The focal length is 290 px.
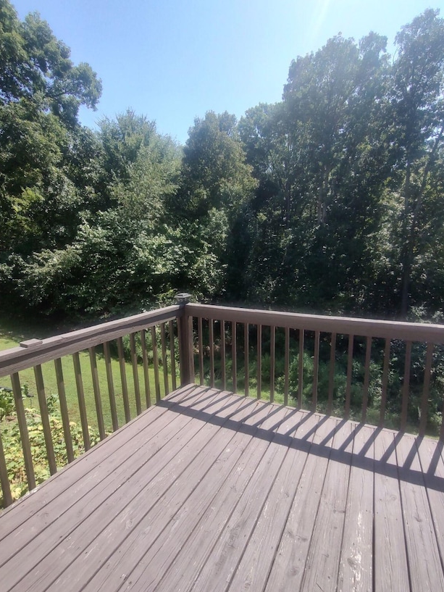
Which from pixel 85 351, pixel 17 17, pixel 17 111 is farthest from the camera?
pixel 17 17

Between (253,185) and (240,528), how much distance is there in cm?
1155

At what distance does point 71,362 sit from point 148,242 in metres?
3.38

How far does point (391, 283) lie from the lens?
9166 millimetres

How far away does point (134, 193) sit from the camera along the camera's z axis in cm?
801

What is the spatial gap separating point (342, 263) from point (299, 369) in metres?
7.68

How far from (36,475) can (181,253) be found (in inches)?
233

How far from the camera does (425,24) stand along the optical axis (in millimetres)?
8074

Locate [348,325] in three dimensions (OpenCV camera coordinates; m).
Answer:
(0.91, 0.21, 2.07)

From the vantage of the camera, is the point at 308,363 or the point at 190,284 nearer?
the point at 308,363

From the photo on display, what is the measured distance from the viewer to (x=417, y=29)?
26.9ft

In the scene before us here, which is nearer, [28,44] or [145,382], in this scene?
[145,382]

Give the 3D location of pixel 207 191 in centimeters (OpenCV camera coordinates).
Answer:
(-60, -433, 1200)

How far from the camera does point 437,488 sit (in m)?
1.57

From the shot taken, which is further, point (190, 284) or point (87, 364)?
point (190, 284)

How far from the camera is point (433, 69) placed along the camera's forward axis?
8.34 metres

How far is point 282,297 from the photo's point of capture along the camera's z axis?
358 inches

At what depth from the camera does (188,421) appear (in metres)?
2.25

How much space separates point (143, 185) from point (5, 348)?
5.26m

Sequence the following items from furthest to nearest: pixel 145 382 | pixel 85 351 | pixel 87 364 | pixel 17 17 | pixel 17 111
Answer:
pixel 17 17, pixel 17 111, pixel 85 351, pixel 87 364, pixel 145 382

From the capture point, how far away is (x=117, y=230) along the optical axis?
7.37 metres

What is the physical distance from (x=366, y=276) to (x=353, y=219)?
6.30ft

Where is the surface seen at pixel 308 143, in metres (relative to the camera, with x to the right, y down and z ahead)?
(3.01, -5.34, 10.12)
